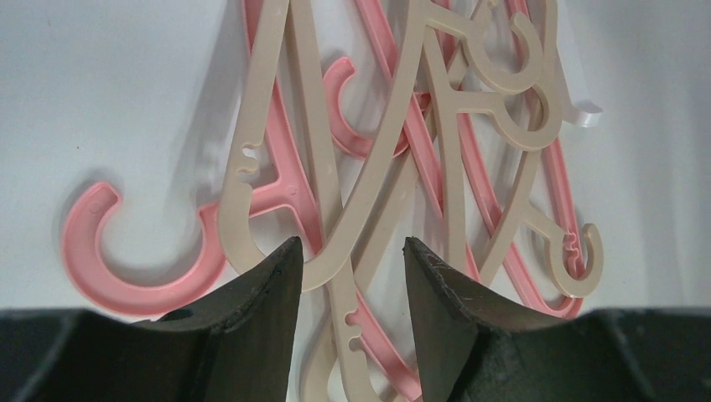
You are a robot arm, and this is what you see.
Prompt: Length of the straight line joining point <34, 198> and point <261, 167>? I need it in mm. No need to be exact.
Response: 112 millimetres

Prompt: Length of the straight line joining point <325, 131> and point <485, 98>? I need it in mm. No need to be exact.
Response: 136 millimetres

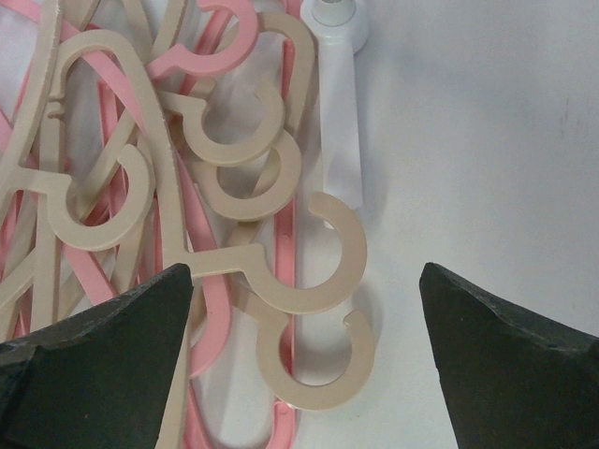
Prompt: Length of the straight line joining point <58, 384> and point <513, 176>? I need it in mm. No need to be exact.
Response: 315 millimetres

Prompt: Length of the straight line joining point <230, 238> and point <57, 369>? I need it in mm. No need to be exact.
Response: 234 millimetres

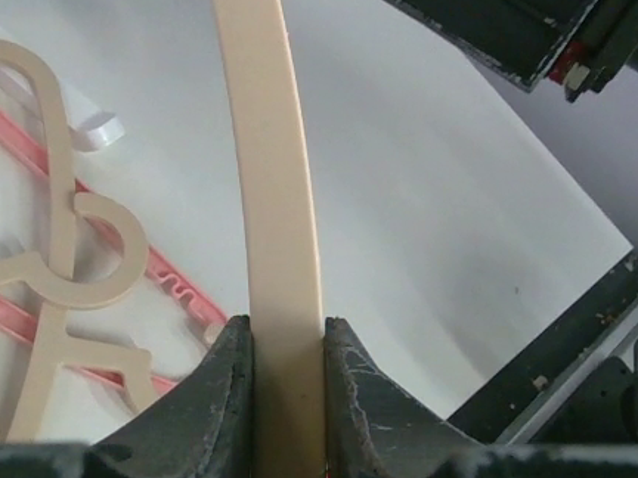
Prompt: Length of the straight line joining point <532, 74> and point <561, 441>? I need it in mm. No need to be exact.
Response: 326 millimetres

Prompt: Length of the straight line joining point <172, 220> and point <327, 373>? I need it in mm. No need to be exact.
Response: 357 millimetres

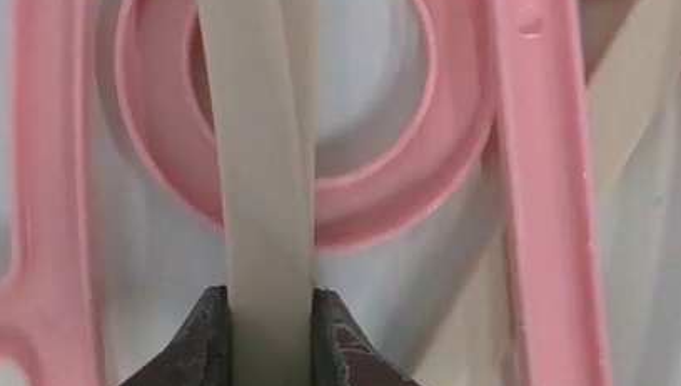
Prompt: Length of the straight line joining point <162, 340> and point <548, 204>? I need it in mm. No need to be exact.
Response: 86 millimetres

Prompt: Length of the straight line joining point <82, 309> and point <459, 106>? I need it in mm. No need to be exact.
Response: 92 millimetres

